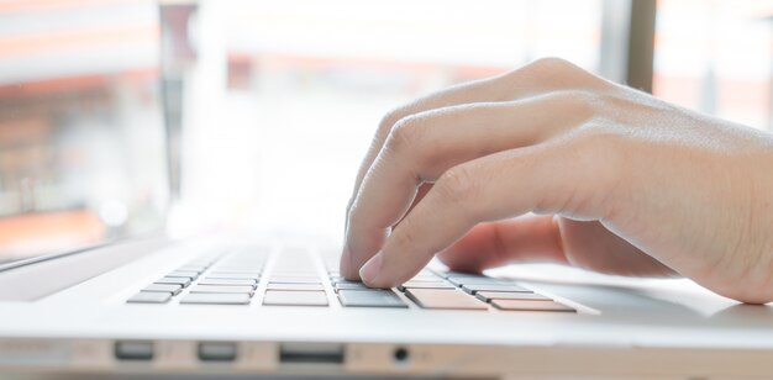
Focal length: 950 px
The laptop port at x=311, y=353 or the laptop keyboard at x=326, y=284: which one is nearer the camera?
The laptop port is closer.
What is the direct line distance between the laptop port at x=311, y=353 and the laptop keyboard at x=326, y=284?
About 79 mm apart.
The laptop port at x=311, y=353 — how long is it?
12 mm.
